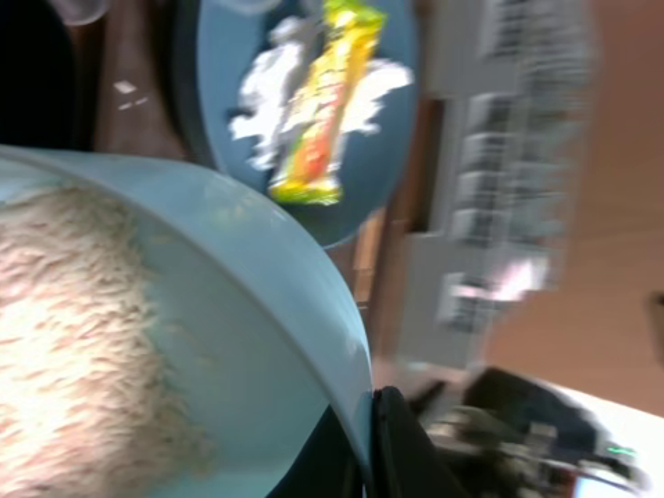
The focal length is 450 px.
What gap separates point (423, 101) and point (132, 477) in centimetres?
42.7

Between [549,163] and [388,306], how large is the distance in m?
0.528

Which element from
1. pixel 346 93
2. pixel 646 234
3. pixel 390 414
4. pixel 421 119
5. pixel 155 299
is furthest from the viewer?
pixel 646 234

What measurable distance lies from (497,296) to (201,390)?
456 millimetres

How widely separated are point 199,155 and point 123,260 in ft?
0.387

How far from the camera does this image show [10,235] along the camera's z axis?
11.6cm

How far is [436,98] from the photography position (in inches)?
18.61

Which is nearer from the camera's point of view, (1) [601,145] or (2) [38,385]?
(2) [38,385]

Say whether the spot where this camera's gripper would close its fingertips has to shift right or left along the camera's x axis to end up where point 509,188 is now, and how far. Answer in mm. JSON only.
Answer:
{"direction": "right", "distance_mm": 176}

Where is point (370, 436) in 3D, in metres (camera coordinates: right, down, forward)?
(0.006, 0.031, 0.075)

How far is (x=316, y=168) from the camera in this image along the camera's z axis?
30.3 cm

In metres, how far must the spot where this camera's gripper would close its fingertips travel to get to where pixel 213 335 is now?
0.064

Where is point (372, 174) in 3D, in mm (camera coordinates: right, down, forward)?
(32, -57, 343)

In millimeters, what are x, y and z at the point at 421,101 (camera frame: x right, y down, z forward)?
(94, -154, 464)

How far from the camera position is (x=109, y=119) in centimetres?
21.3

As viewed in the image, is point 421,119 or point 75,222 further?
point 421,119

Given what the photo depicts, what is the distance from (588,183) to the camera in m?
0.883

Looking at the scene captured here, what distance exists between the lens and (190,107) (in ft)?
0.696

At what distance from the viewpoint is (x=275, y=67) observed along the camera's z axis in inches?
10.40

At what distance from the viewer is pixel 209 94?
0.819 ft

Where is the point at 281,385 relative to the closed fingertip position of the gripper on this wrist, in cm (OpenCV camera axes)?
(-2.1, 0.7, 4.2)

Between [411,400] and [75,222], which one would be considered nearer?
[75,222]

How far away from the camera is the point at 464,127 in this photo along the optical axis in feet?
1.498

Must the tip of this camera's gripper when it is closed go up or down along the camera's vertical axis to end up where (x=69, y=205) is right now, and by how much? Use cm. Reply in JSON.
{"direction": "up", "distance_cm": 4.5}

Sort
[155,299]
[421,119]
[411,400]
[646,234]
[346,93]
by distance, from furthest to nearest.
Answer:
[646,234]
[411,400]
[421,119]
[346,93]
[155,299]

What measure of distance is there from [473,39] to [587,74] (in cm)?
47.3

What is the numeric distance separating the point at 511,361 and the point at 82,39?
3.362 feet
